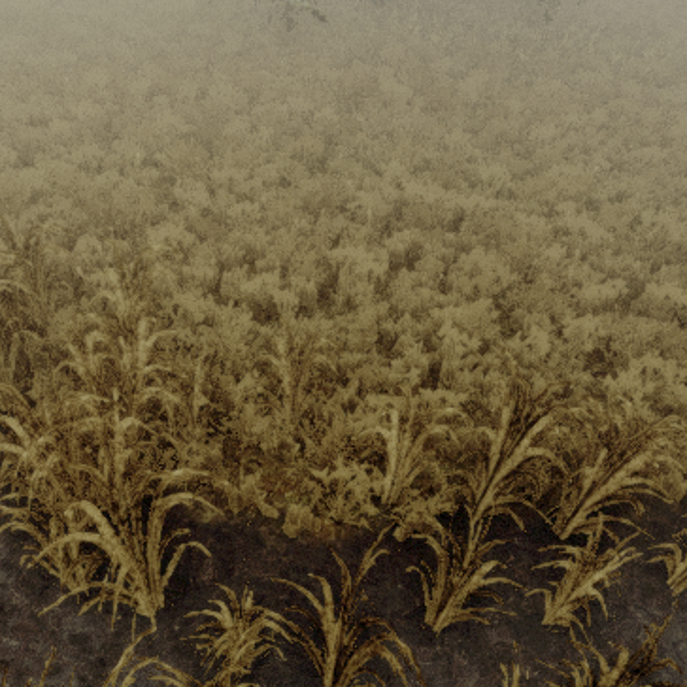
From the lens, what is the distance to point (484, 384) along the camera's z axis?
695 centimetres

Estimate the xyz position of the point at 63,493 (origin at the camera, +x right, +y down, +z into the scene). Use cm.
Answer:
(-228, 122, 471)

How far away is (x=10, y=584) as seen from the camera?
4.85 meters

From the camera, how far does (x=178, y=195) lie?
9.63 m

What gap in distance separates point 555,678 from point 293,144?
8.86m

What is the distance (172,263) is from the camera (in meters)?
8.26

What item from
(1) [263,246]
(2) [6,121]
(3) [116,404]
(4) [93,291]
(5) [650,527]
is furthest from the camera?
(2) [6,121]

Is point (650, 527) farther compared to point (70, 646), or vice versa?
point (650, 527)

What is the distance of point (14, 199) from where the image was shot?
8748mm

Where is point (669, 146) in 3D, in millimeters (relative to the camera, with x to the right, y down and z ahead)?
(6519, -3950, 12831)

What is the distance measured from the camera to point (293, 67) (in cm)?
1442

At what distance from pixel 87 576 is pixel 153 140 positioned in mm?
8150

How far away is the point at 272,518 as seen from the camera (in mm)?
5598

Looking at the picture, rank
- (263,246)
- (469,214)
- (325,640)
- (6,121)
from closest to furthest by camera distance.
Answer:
(325,640) → (263,246) → (469,214) → (6,121)

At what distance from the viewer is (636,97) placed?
591 inches

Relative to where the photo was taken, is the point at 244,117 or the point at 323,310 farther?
the point at 244,117

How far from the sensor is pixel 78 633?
462 cm

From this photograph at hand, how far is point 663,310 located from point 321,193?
514cm

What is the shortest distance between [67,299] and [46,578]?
149 inches

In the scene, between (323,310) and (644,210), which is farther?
(644,210)

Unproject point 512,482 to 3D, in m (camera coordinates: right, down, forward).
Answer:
(1.54, 1.29, 5.63)

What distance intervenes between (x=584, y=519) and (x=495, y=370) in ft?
7.10

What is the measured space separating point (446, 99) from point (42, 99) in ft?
27.2
